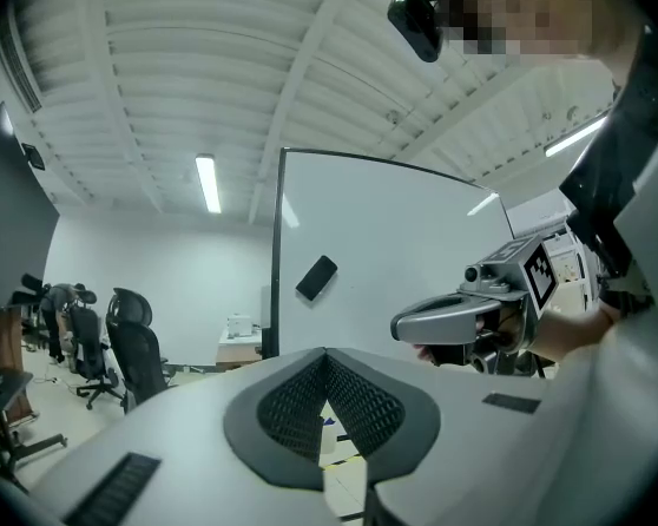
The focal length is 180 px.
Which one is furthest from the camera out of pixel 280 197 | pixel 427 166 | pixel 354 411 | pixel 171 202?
pixel 171 202

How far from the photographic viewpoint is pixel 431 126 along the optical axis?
60.08 inches

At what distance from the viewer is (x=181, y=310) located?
7.869 feet

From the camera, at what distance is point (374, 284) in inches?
19.13

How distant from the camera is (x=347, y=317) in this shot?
45.1 centimetres

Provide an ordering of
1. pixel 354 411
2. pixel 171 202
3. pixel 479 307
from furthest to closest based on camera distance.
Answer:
pixel 171 202 > pixel 479 307 > pixel 354 411

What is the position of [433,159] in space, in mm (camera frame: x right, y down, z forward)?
(1445, -1417, 2039)

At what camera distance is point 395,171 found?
60.6cm

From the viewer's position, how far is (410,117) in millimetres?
1447

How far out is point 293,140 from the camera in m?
1.754

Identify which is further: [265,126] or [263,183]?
[263,183]

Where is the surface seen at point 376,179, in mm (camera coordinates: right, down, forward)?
(168, -291, 576)

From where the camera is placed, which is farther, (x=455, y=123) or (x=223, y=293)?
(x=223, y=293)

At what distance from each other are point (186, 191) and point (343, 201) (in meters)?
3.184

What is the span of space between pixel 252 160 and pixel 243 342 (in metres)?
2.200

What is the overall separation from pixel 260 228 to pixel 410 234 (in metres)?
3.291

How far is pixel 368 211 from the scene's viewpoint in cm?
53.7

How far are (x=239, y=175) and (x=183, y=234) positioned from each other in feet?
5.258

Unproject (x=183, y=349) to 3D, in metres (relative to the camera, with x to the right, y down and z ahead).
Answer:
(-2.363, 1.435, 2.265)

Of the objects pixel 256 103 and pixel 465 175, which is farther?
pixel 465 175

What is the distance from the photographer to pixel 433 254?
555 millimetres

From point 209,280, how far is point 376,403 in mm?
3379

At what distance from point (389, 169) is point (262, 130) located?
1.715m
